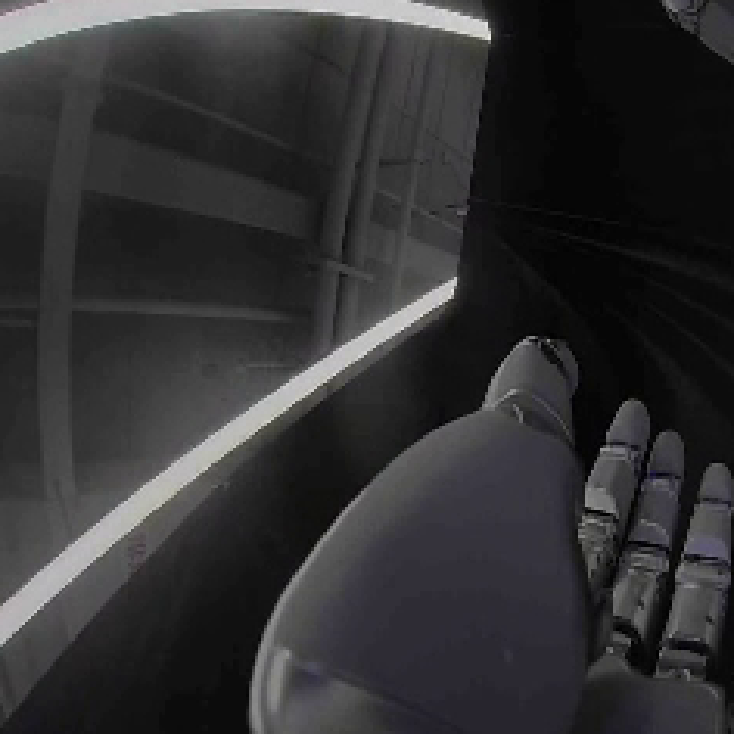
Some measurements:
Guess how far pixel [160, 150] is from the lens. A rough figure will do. 176 centimeters
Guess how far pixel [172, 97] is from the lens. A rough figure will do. 185 centimeters
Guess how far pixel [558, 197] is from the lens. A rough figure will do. 116 centimeters
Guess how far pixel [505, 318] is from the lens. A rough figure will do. 118 centimeters
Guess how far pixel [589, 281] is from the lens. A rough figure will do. 102 centimeters
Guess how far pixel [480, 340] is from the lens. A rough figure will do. 123 centimeters
